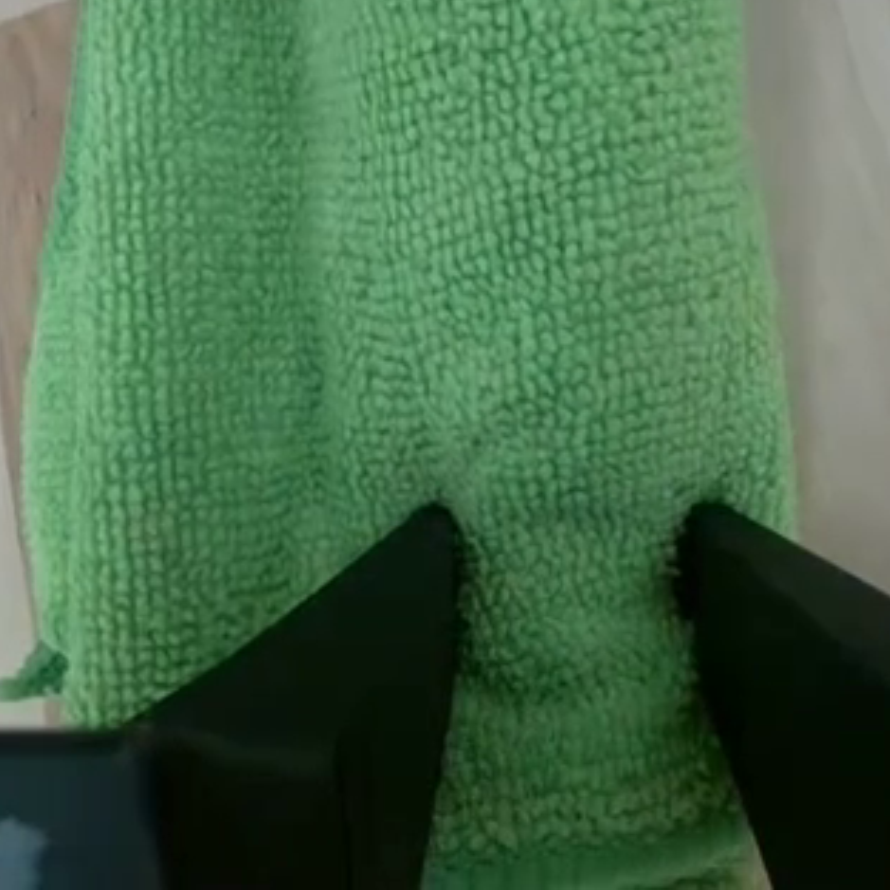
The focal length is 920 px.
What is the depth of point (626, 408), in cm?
9.5
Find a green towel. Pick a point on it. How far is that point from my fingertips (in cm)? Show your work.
Where the fingertips would meet: at (568, 549), depth ≈ 11.0 cm
Green towel: at (408, 297), depth ≈ 10.1 cm
Ahead = object depth - fingertip depth = 10.1 - 11.0 = -0.9 cm
Right of the fingertips ≈ -1.8 cm
Down from the fingertips ≈ -2.9 cm
Straight-line distance = √(ahead² + right² + down²) = √((-0.9)² + (-1.8)² + (-2.9)²) = 3.5 cm
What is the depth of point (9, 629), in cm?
12.8
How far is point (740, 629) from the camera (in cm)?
8.8
